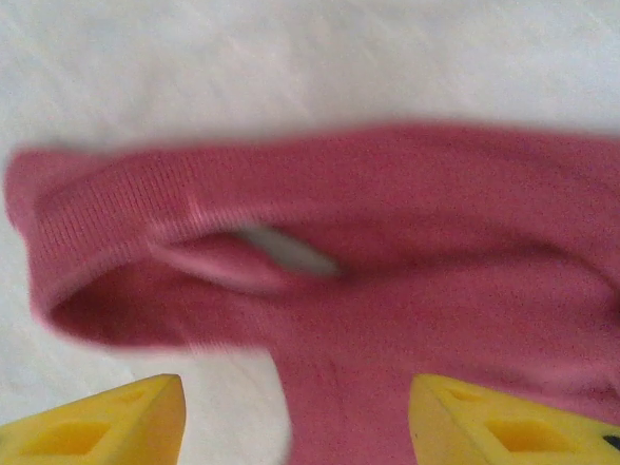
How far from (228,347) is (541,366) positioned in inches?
3.80

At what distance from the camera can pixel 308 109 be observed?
0.378 ft

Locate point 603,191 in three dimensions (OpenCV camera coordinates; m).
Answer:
(0.079, -0.011, 0.114)

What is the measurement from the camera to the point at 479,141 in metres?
0.114

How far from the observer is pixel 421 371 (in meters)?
0.132

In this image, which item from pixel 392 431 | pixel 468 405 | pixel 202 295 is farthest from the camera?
pixel 392 431

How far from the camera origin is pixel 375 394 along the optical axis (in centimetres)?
15.1

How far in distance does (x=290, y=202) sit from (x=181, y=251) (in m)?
0.035

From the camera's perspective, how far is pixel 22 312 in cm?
14.7

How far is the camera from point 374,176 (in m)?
0.117

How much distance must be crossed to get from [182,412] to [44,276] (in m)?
0.061

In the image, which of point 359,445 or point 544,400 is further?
point 359,445

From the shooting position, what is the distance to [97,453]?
0.058 metres

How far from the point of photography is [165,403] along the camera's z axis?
7.9 centimetres

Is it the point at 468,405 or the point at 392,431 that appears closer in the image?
the point at 468,405

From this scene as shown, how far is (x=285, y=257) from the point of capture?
0.431 feet

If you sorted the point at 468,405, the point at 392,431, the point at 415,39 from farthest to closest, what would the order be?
the point at 392,431
the point at 415,39
the point at 468,405

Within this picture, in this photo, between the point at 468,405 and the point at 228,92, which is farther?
the point at 228,92

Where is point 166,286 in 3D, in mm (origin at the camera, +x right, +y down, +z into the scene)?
(-47, 17, 132)

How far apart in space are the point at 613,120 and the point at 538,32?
32mm

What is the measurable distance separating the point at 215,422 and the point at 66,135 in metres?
0.118

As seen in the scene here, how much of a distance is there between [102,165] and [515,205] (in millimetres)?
117

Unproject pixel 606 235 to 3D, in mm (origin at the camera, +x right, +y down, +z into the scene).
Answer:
(80, 1, 114)
